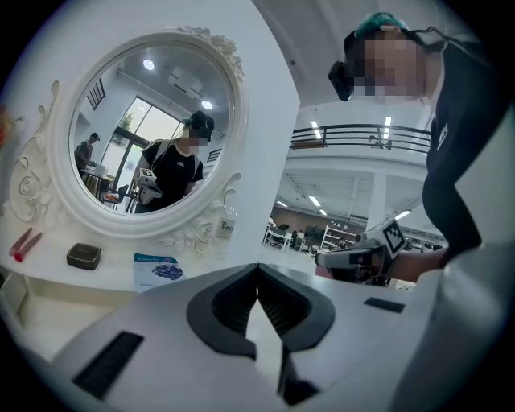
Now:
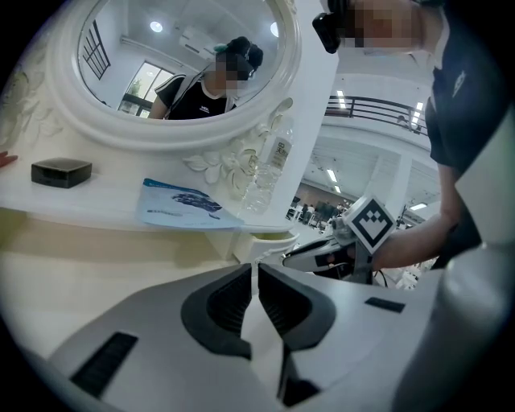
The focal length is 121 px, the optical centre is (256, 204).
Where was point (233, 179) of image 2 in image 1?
[196, 245]
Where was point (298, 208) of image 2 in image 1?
[287, 236]
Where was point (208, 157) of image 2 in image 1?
[174, 235]
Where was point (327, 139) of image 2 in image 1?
[304, 170]
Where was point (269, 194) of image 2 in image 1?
[221, 256]
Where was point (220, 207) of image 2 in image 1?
[182, 273]
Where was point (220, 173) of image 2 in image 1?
[185, 243]
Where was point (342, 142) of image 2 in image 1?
[318, 171]
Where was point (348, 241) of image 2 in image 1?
moved
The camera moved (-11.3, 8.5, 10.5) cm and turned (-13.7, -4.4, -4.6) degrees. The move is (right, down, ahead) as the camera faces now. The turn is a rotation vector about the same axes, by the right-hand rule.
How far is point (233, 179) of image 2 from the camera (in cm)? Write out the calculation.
Match in image 1: (196, 245)
Lens distortion: too large to triangulate
Depth by eye: about 27.0 cm
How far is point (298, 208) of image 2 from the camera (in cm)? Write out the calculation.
Match in image 1: (287, 236)
Lens distortion: small
Corrected for the turn = (287, 236) rotated by (13.7, 4.4, 4.6) degrees = (294, 209)
Shift in x = 294 - 298 = -4 px, too small to triangulate
Depth by eye: about 509.2 cm
